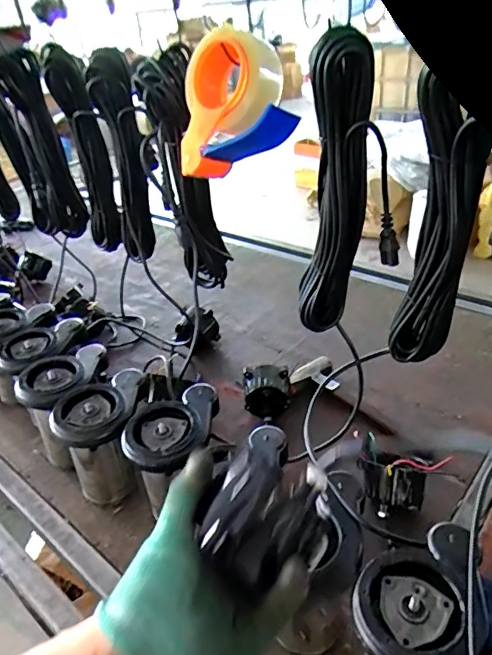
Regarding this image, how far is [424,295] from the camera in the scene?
0.554m

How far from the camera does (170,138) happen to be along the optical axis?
2.269 ft

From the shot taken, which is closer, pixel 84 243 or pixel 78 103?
pixel 78 103

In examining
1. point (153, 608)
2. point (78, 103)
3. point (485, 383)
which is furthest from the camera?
point (485, 383)

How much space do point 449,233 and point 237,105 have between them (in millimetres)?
282

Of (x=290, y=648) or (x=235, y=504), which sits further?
(x=290, y=648)

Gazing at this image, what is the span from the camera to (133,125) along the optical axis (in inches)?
31.00

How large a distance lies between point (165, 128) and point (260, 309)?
2.228 ft

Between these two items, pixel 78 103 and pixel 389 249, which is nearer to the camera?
pixel 389 249

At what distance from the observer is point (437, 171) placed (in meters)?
0.477

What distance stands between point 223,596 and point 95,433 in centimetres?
45.8

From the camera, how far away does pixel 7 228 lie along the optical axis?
6.200 ft

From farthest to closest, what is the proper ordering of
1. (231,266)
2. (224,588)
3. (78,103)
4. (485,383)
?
(231,266), (485,383), (78,103), (224,588)

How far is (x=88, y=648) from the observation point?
0.282 metres

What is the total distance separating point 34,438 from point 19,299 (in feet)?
1.824

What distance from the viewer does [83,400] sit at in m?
0.780

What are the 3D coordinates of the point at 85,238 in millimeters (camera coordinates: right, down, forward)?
(-552, -305, 1688)

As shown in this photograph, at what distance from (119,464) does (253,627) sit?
21.30 inches

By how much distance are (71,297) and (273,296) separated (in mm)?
541

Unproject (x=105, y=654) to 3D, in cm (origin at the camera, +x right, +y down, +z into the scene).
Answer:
(-7.9, 18.5, 27.8)

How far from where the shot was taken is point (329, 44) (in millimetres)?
472

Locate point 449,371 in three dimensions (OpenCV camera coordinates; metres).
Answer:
(0.433, 0.094, 1.045)

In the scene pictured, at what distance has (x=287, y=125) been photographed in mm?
564
